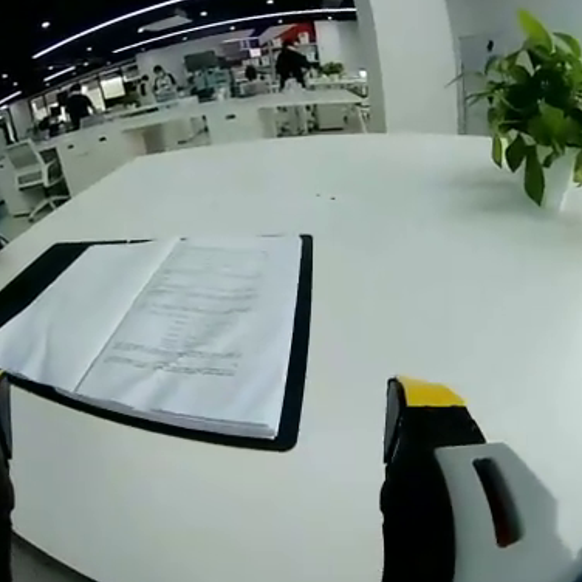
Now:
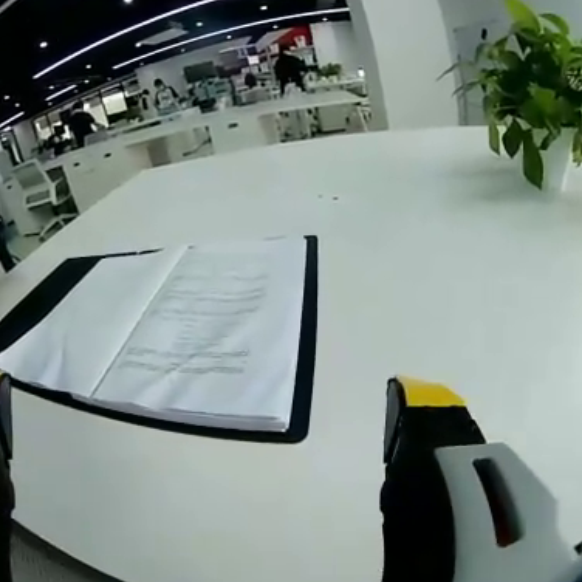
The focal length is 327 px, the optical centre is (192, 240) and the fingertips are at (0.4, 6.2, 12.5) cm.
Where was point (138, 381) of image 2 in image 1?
[124, 378]
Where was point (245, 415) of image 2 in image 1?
[234, 420]
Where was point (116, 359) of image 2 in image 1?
[102, 353]
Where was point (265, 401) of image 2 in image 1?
[255, 406]
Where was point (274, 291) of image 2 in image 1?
[267, 291]
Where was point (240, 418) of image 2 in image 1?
[229, 423]
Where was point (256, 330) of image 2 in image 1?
[247, 331]
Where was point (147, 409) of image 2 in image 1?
[133, 408]
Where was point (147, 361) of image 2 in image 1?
[134, 357]
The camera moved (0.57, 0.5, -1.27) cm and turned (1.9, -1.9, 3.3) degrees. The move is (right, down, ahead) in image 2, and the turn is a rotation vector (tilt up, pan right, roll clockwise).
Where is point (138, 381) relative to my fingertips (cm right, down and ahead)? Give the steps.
Match in image 1: (124, 378)
Lens distortion: large, but it has little effect on this depth
Without the rotation = (124, 378) rotated by (-1.9, 1.9, -3.3) degrees = (143, 394)
Disparity in y = 394 − 381 = 13 px
Pixels from centre = 394 − 240 = 154 px
Depth = (focal length × move down − pixels from centre × move ahead) / disparity = (327 × 0.5 − 154 × (-1.27)) / 13 = (163.5 − (-195.58)) / 13 = 359.08 / 13 = 27.6 cm
Right of the camera ≈ -5.0 cm
Down from the camera ≈ 12.9 cm
From the fingertips = (right, down, depth) − fingertips = (-5.0, 12.9, 27.6) − (0.4, 6.2, 12.5) = (-5.4, 6.7, 15.1) cm
Would closing now pinch that exact spot? no
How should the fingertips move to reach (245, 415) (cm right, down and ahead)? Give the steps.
Match in image 1: (234, 420)
Lens distortion: too large to triangulate
Depth ≈ 22.0 cm
Right of the camera ≈ 4.0 cm
Down from the camera ≈ 13.3 cm
From the fingertips = (right, down, depth) − fingertips = (4.0, 13.3, 22.0) − (0.4, 6.2, 12.5) = (3.6, 7.1, 9.5) cm
Would closing now pinch that exact spot? no
